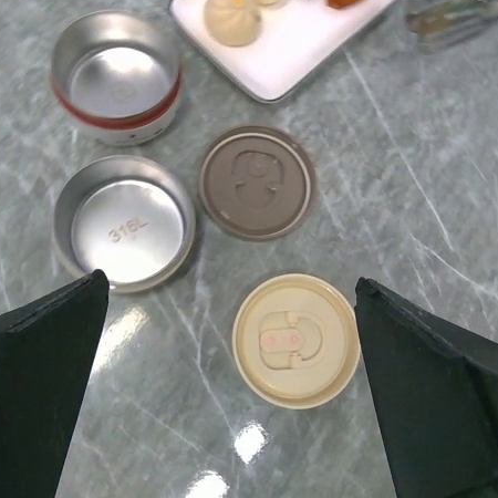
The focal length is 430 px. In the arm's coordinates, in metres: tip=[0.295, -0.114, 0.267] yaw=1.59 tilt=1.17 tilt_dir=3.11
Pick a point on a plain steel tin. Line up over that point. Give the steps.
Plain steel tin: pixel (124, 213)
Going straight down, the gripper lands at: (206, 331)
Gap right in the image ≈ -0.080 m
Gap up in the image ≈ 0.105 m
Image right, in the arm's axes = (cos(yaw), sin(yaw)) = (cos(1.59), sin(1.59)) = (-0.019, 1.000)
Image up, in the arm's axes = (-sin(yaw), cos(yaw)) = (-1.000, -0.019)
Move = gap right × image right + gap up × image up = -0.080 × (-0.019, 1.000) + 0.105 × (-1.000, -0.019) = (-0.103, -0.082) m
New position = tip + move = (0.295, -0.114) + (-0.103, -0.082) = (0.192, -0.196) m
Distance to move = √((-0.103)² + (-0.082)²) = 0.132 m
Lined up before moving (within 0.02 m)? 0.132 ≥ 0.02, so no
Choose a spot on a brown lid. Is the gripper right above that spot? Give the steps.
Brown lid: pixel (257, 176)
Going straight down, the gripper lands at: (206, 331)
Gap right in the image ≈ 0.044 m
Gap up in the image ≈ 0.151 m
Image right, in the arm's axes = (cos(yaw), sin(yaw)) = (cos(1.59), sin(1.59)) = (-0.019, 1.000)
Image up, in the arm's axes = (-sin(yaw), cos(yaw)) = (-1.000, -0.019)
Move = gap right × image right + gap up × image up = 0.044 × (-0.019, 1.000) + 0.151 × (-1.000, -0.019) = (-0.152, 0.041) m
New position = tip + move = (0.295, -0.114) + (-0.152, 0.041) = (0.143, -0.073) m
Distance to move = √((-0.152)² + 0.041²) = 0.157 m
Lined up (within 0.02 m)? 0.157 ≥ 0.02, so no
